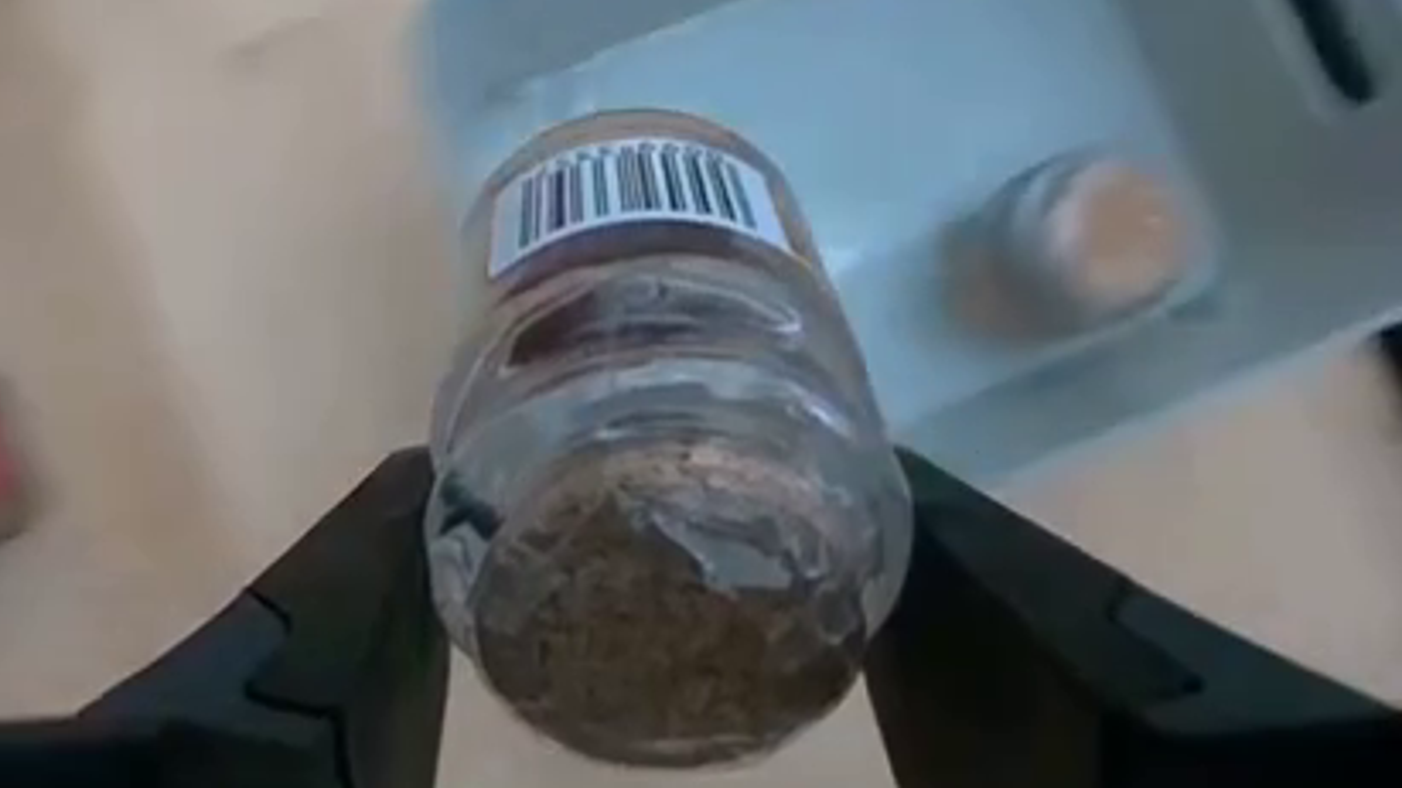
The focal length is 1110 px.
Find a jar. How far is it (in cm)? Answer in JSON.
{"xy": [663, 441], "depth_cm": 7.7}
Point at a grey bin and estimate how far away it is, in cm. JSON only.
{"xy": [1359, 49], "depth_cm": 23.5}
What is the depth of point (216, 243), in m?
0.301
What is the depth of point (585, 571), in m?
0.078
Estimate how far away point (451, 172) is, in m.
0.225
